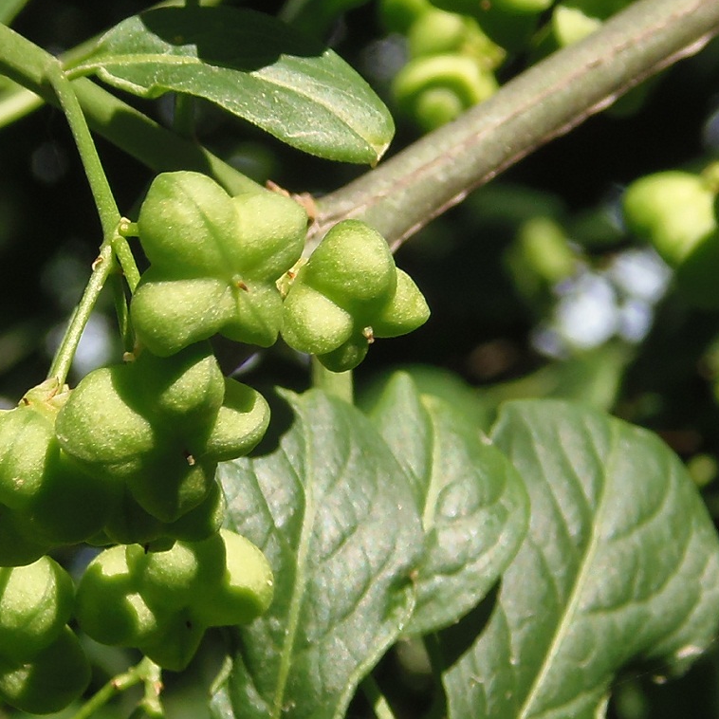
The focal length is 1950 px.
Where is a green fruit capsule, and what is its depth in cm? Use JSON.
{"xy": [213, 262], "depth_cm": 12.5}
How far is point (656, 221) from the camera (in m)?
0.208
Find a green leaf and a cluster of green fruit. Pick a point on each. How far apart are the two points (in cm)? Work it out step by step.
Green leaf: pixel (248, 76), depth: about 15.2 cm
Cluster of green fruit: pixel (105, 468), depth: about 12.3 cm
Difference in the image plane: about 3.1 cm
Depth difference = 15.2 - 12.3 = 2.9 cm
Total distance = sqrt(difference in the image plane^2 + depth difference^2) = sqrt(3.1^2 + 2.9^2) = 4.2 cm
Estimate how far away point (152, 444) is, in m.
0.124
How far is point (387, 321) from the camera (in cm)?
13.7
